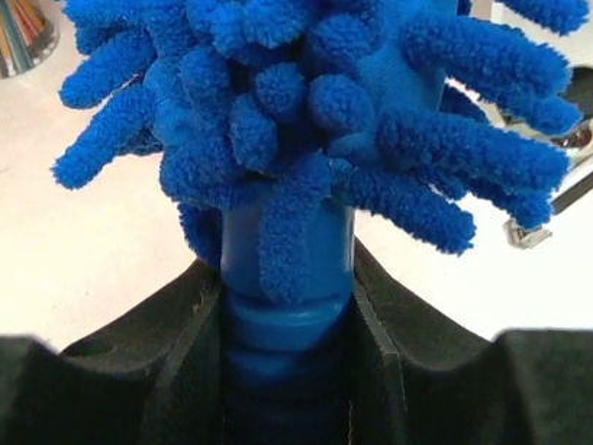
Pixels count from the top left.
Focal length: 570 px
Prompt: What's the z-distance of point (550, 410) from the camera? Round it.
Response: 4 centimeters.

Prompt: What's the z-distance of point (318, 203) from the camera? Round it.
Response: 9 centimeters.

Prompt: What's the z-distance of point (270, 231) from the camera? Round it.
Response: 9 centimeters.

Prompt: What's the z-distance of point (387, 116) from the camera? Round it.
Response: 8 centimeters.

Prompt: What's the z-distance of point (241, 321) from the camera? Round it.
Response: 10 centimeters.

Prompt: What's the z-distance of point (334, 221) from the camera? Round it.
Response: 10 centimeters.

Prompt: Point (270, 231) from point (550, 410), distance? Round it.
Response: 6 centimeters.

